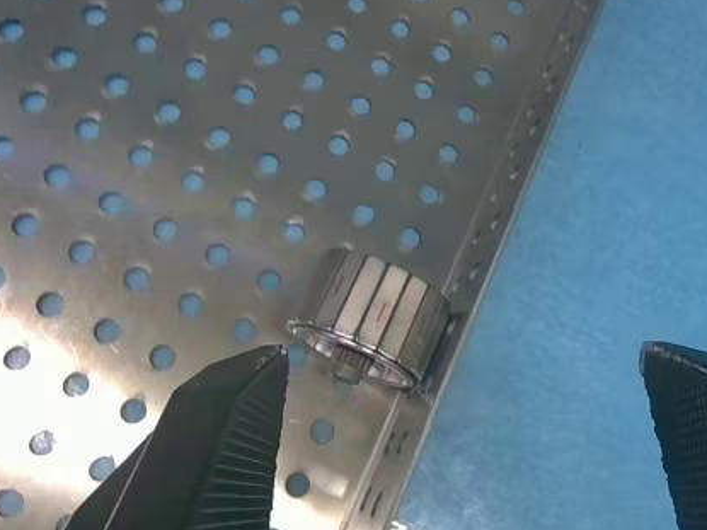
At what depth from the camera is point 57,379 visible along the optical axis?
0.600ft

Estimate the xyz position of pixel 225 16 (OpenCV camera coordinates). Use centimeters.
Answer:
(-4.1, -8.0, 22.0)

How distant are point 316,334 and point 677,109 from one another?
0.536ft

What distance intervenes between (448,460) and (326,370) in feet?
0.15

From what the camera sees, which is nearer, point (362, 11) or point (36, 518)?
point (36, 518)

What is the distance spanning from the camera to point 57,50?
207mm

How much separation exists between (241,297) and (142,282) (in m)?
0.03

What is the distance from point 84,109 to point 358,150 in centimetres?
8.3

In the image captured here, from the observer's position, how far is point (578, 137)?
9.18 inches

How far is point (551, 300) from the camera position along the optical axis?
218 mm

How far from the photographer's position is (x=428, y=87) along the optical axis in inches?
9.13

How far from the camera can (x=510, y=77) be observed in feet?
0.79

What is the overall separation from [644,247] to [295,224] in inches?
4.79

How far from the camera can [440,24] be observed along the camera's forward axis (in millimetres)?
237

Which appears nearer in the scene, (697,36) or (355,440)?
(355,440)

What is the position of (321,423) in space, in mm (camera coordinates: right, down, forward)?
(-9, 45, 191)

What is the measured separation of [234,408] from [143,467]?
12 millimetres

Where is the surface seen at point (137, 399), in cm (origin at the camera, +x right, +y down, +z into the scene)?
(-5.9, 3.7, 18.6)

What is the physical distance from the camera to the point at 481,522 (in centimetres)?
19.8

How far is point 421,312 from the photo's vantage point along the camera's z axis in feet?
0.57
